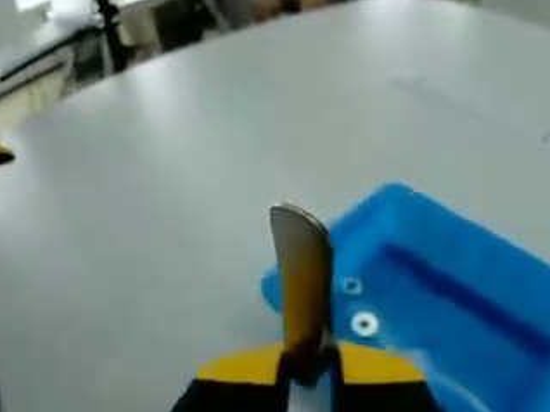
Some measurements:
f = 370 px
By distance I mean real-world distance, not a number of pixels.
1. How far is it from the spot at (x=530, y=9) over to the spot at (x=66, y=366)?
From the spot at (x=530, y=9) to the spot at (x=66, y=366) it is 265.9 cm.
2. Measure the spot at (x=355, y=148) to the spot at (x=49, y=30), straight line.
The distance of the spot at (x=355, y=148) from the spot at (x=49, y=30) is about 88.8 cm.
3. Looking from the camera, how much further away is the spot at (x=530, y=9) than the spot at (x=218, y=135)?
Compared with the spot at (x=218, y=135), the spot at (x=530, y=9) is farther from the lens by 124.2 cm.
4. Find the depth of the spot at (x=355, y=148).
The spot at (x=355, y=148) is at a depth of 37.9 cm.
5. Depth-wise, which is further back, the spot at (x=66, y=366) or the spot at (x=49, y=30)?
As for the spot at (x=66, y=366) and the spot at (x=49, y=30), the farther away is the spot at (x=49, y=30).
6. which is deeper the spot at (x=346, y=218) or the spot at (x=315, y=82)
As for the spot at (x=346, y=218) and the spot at (x=315, y=82), the farther away is the spot at (x=315, y=82).
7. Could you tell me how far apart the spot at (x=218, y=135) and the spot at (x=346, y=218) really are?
The vector from the spot at (x=218, y=135) to the spot at (x=346, y=218) has a length of 24.8 cm.
